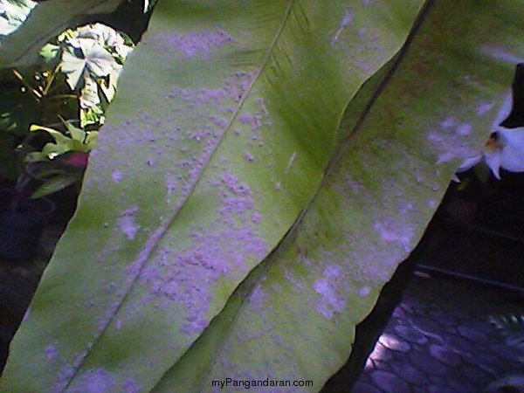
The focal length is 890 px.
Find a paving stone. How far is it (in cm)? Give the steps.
Location: (409, 373)
Endpoints: (390, 364), (427, 382)
Apparent size = sqrt((427 - 390)^2 + (382 - 364)^2) = 41 px
Actual size: about 12.0 cm
Distance = focal length * actual size / apparent size = 890 * 12.0 / 41 = 260.5 cm
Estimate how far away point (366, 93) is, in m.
1.30
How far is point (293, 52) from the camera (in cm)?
124.8
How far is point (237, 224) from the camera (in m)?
1.21
